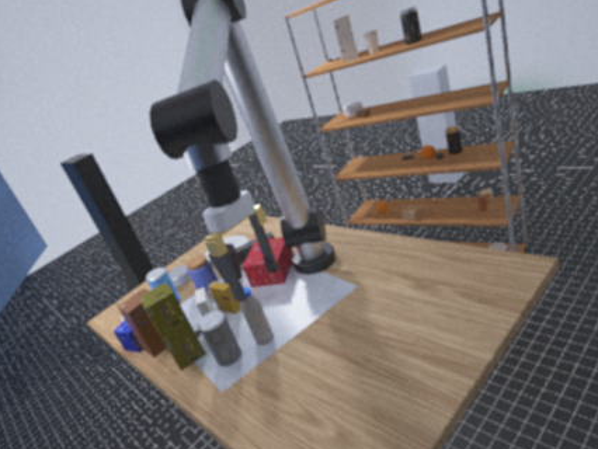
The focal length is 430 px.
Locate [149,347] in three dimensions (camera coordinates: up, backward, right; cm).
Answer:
(-32.4, -108.7, -39.5)

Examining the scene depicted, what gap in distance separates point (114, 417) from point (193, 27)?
225.4cm

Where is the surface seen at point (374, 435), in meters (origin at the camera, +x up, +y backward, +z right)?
(-0.360, -0.752, 0.124)

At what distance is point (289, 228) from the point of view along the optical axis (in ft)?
3.932

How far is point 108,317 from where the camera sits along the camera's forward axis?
53.60 inches

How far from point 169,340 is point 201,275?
0.329 m

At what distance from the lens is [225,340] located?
3.168ft

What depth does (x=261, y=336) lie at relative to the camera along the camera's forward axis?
101.7 cm

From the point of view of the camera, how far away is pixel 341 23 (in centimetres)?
220.1

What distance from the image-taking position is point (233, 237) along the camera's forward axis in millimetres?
1572

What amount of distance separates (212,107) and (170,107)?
0.071 m

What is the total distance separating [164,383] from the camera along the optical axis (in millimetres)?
1004

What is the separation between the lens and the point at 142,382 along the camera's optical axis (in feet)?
8.153

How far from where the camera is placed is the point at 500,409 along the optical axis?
1.786 metres

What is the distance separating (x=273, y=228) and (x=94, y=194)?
1.437m

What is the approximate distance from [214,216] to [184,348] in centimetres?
48.0

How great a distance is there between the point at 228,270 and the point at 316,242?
1.722ft

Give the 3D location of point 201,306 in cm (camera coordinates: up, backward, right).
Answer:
(-22.0, -112.5, -26.4)
